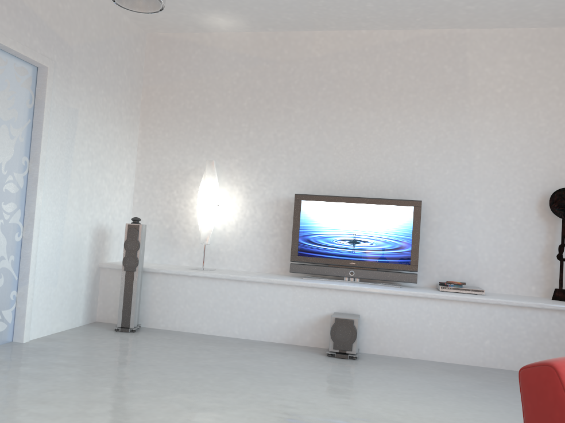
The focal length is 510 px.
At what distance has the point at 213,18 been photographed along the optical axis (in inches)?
227

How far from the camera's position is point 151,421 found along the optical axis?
2919 mm

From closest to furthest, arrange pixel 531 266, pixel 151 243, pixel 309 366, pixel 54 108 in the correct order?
pixel 309 366 < pixel 54 108 < pixel 531 266 < pixel 151 243

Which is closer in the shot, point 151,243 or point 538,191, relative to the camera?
point 538,191

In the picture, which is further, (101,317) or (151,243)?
(151,243)

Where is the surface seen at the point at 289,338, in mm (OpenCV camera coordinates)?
(73, 1296, 5192)

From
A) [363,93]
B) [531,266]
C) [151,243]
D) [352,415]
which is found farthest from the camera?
[151,243]

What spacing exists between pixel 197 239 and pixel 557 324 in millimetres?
3863

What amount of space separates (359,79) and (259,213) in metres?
1.92

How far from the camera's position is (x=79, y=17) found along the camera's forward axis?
5.00 m

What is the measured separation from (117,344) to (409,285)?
10.1 ft

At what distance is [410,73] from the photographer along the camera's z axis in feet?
18.6

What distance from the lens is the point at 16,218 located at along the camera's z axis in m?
4.45

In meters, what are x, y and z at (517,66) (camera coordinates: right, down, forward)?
(2.51, -1.56, 5.46)

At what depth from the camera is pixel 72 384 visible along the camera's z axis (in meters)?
3.46

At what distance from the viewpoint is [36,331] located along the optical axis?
466 centimetres

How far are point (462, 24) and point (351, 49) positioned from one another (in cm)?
121

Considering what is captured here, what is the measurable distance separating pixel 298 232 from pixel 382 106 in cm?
171

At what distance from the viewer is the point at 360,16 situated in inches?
215

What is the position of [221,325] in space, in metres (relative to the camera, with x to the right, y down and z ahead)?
(-0.64, 1.20, 5.34)

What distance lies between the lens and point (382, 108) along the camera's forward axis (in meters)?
5.72

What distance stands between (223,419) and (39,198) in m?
2.75

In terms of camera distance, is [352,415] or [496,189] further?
[496,189]
